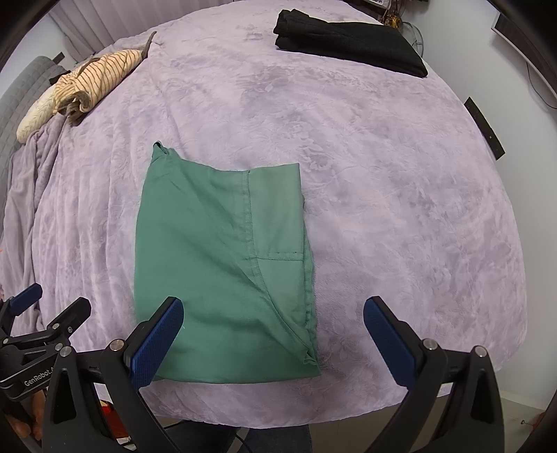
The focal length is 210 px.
When the point at <188, 368> and the point at <214, 174> are compared by distance to the camera, the closer is the point at <188, 368>.
Taking depth into account, the point at <188, 368> and the point at <414, 197> are 419 millimetres apart.
Of the two, the point at <247, 115> and the point at <239, 196>, the farther is the point at <247, 115>.
From the lens, the point at <229, 319> is about 237 millimetres away.
The real-world distance between the point at <247, 115> and the point at <214, 174> is approximately 160 millimetres.
The point at <411, 204> lies at roughly 291 millimetres from the camera.
